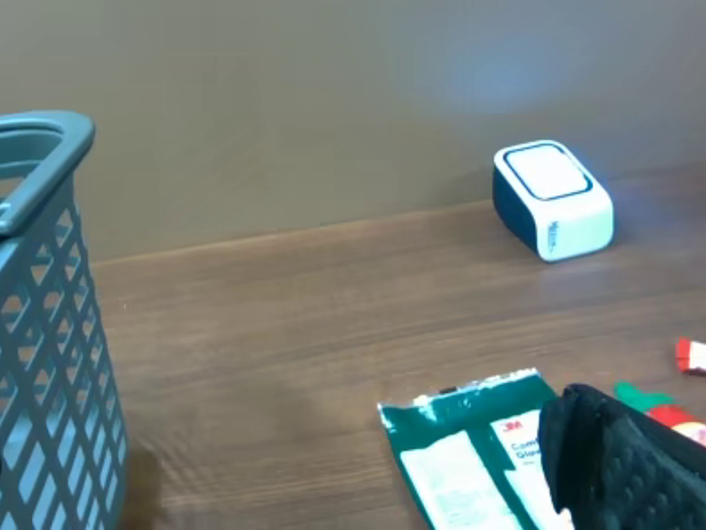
Prompt: Compared with the jaws, is the long green packet on the left or the right?
Response: Right.

Prompt: In the direction the gripper is pointing, how far off is the long green packet?
Response: 23.9 centimetres.

Prompt: Tell me the up/down offset of the long green packet relative to the end effector's line of sight in the wrist image.
Response: 26.8 centimetres down.

